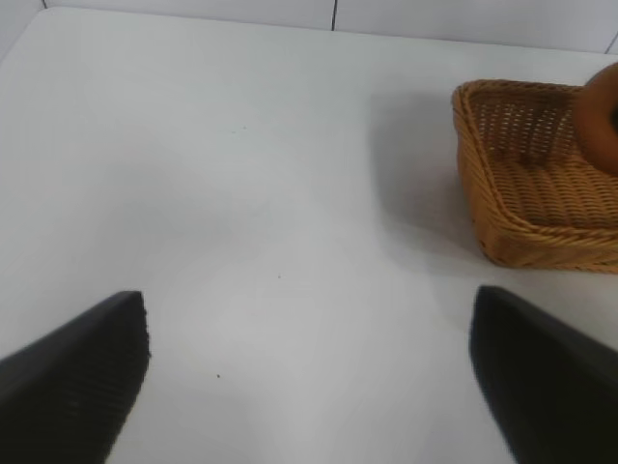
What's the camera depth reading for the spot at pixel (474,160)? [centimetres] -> ~43.2 centimeters.
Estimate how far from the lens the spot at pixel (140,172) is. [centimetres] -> ~49.2 centimeters.
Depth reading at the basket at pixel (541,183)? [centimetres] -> ~51.0 centimeters.
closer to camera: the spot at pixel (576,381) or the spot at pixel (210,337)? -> The spot at pixel (576,381).
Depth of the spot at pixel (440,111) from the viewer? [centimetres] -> ~59.7 centimeters.
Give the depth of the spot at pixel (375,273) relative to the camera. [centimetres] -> ~44.2 centimeters.
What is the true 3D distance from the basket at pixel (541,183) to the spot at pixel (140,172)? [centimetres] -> ~40.2 centimeters.
